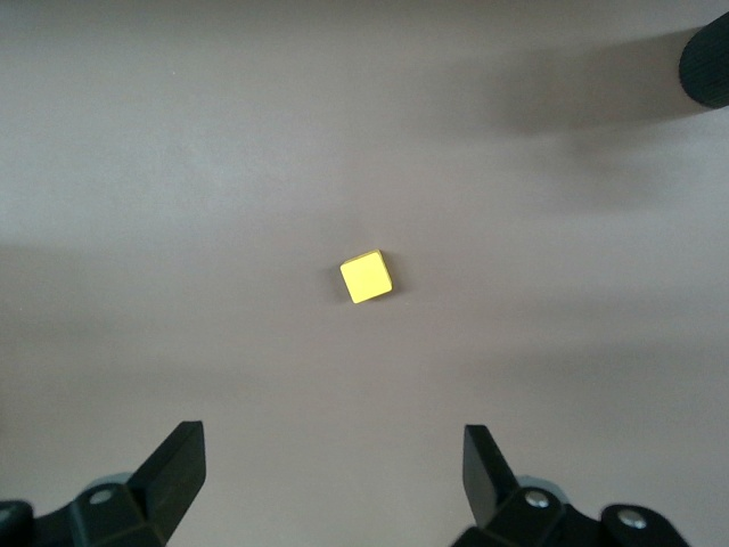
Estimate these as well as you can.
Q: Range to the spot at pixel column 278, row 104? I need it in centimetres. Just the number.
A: 55.5
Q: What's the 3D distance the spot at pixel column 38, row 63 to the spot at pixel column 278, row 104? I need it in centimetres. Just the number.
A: 32.3
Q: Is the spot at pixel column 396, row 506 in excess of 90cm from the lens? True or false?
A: False
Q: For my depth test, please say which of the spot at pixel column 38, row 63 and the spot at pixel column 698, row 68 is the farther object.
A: spot at pixel column 38, row 63
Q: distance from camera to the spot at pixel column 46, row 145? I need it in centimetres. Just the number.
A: 58.4
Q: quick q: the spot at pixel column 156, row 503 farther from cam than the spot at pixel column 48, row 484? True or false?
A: False
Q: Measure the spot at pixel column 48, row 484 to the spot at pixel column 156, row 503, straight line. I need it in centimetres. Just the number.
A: 73.1
